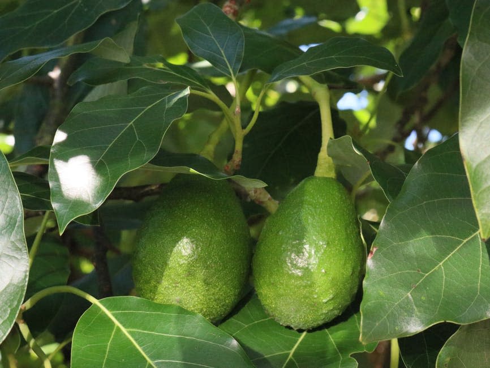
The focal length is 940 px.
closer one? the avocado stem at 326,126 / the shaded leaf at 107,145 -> The shaded leaf is closer to the camera.
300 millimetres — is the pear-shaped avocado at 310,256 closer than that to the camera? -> No
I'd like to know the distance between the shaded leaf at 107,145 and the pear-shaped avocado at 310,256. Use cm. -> Roughly 14.1 centimetres in a straight line.
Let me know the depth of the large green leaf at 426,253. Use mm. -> Maybe 546 millimetres.
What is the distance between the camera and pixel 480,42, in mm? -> Around 504 millimetres.
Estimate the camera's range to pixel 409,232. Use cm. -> Its depth is about 55.0 centimetres.
